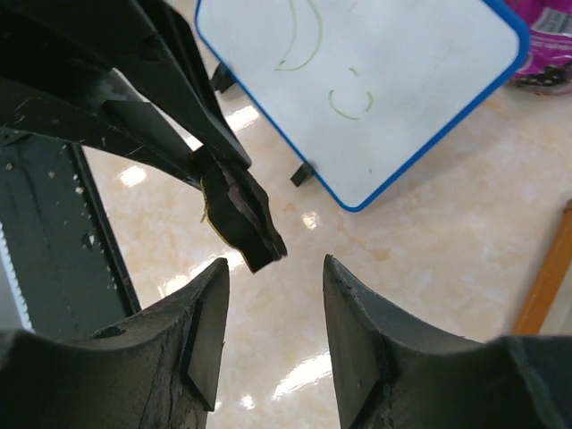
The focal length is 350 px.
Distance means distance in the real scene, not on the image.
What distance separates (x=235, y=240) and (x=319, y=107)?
9.45 inches

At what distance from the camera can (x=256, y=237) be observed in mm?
137

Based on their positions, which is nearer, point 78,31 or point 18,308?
point 78,31

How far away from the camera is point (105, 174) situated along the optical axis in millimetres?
435

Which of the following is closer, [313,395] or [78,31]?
[78,31]

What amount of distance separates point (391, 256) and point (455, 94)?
0.602 ft

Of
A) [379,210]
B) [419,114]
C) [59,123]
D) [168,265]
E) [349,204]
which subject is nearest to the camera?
[59,123]

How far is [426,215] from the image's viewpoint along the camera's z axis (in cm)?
37.9

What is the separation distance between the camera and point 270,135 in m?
0.41

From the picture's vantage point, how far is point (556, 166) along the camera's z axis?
14.42 inches

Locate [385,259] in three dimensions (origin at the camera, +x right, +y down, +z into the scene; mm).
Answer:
(108, 46, 380)

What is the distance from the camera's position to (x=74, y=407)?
0.144ft

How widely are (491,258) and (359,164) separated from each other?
0.577 feet

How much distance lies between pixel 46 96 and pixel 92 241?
0.36 metres

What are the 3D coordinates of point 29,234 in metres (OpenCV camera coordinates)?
(-0.321, 0.021, 0.433)

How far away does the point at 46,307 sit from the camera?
41.9cm

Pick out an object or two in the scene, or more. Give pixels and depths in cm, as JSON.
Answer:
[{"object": "whiteboard", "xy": [375, 80], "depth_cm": 28.8}, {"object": "eraser", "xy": [241, 214], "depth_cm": 13.3}]

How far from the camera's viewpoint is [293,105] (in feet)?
1.18
